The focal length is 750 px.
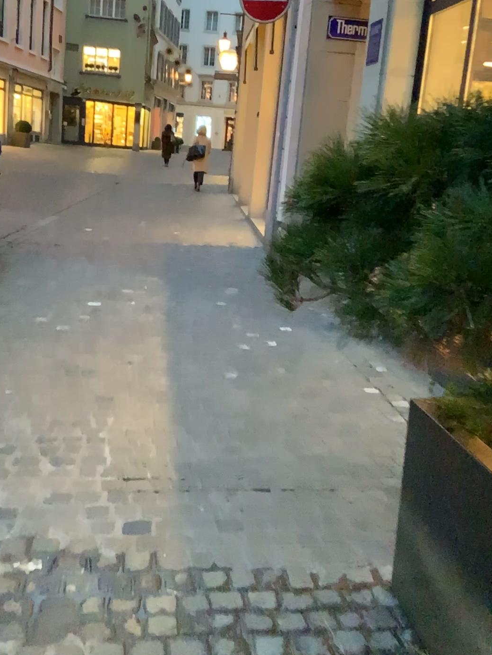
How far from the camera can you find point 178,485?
2.83 metres

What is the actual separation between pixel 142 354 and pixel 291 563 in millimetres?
2247

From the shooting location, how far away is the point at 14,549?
2333mm

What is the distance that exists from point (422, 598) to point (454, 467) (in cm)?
46

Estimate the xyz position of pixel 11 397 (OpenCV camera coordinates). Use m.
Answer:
(-1.13, 0.33, 3.61)

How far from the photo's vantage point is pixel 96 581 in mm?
2209

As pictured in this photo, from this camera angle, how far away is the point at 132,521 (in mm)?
2545

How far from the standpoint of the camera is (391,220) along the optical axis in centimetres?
166

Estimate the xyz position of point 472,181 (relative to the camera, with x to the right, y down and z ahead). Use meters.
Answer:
(0.47, -0.31, 1.57)

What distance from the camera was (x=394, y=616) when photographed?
7.08ft

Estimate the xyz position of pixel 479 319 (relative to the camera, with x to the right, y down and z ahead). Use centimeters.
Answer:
(43, -2, 140)

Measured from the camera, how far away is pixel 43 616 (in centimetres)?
204

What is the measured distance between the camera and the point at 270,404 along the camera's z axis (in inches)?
148

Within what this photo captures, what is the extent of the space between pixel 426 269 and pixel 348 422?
2227 mm

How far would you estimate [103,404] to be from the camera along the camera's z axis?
3.60 m

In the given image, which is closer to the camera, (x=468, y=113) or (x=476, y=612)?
(x=468, y=113)

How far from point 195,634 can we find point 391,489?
111cm

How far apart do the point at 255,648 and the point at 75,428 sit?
154 cm

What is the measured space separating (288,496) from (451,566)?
1.01 metres
